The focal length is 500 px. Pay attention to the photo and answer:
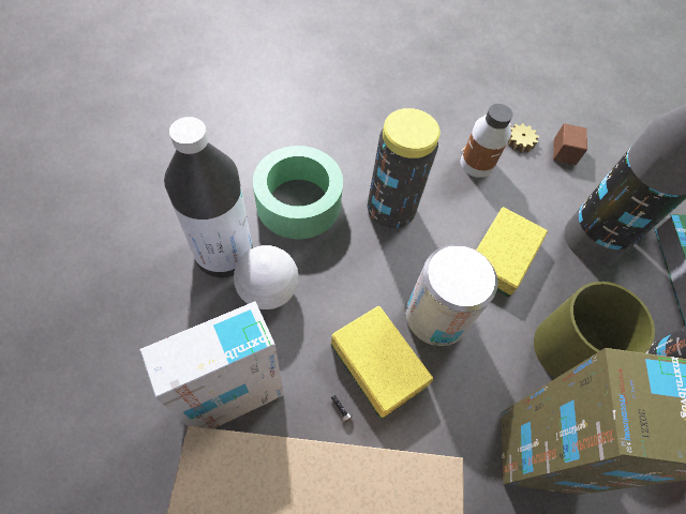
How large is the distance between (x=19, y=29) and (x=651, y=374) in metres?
0.936

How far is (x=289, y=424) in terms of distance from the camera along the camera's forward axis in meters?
0.523

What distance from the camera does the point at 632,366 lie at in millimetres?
345

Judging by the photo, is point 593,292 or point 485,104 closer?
point 593,292

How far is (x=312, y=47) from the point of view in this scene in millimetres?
799

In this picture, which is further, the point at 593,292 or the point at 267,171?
the point at 267,171

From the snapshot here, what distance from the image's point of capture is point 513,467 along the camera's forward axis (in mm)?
485

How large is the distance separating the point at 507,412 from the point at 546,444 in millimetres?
99

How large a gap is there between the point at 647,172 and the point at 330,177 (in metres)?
0.340

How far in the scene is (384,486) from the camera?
0.414m

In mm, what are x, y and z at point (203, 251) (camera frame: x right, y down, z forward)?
(-151, -6, 544)

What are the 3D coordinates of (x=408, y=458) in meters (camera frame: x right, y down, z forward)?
(0.056, 0.170, 0.426)

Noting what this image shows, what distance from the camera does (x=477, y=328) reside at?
0.587 meters

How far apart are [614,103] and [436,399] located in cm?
55.8

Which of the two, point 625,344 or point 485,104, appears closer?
point 625,344

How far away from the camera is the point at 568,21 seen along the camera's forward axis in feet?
2.853

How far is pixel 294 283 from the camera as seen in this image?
54.8 cm
